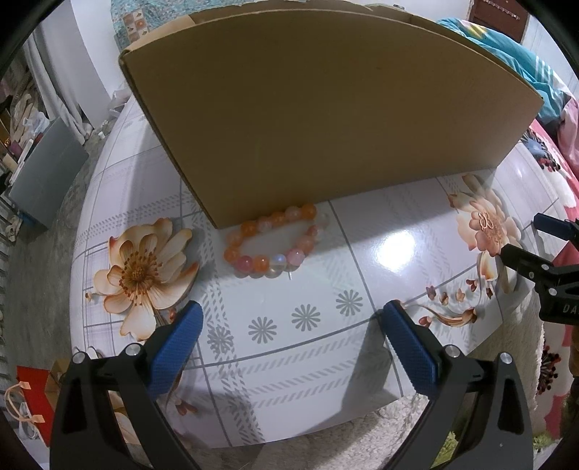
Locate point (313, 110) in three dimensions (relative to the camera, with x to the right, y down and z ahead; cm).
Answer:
(0.9, -4.9, 7.2)

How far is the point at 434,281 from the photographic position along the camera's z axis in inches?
4.54

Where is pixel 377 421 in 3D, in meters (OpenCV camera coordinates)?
(0.048, 0.096, 0.085)

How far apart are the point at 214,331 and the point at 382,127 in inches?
5.24

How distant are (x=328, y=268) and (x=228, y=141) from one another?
0.272 feet

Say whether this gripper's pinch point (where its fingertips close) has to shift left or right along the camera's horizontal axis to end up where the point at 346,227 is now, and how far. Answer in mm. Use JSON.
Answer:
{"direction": "right", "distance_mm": 35}

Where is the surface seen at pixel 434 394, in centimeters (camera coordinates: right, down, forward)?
(4.7, 4.8, 4.8)

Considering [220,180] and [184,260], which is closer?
[220,180]

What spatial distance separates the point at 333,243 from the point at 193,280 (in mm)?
85

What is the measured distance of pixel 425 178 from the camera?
145 mm

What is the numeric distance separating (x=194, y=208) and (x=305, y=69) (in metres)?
0.116

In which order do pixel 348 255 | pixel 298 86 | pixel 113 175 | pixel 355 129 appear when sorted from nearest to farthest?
1. pixel 298 86
2. pixel 355 129
3. pixel 348 255
4. pixel 113 175

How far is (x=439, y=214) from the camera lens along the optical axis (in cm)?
13.4

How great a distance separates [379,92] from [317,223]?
0.273ft

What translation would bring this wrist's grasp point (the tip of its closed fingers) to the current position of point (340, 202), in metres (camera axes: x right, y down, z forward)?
(0.033, -0.062, 0.008)

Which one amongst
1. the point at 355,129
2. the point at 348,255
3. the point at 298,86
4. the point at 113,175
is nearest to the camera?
the point at 298,86

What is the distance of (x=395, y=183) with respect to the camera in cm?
14.1

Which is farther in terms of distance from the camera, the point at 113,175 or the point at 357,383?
the point at 113,175

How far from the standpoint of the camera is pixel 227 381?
0.098 meters

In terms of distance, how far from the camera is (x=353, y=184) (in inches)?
5.04

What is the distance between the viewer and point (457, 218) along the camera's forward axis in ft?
0.435

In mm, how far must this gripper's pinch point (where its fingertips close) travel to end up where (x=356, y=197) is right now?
80

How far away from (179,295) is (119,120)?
289mm

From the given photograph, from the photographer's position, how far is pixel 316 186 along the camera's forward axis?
0.120m

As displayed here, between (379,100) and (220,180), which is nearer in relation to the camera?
(379,100)

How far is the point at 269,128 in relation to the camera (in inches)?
2.97

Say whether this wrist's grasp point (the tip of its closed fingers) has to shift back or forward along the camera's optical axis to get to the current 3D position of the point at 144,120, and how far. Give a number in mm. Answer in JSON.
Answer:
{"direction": "forward", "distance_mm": 68}
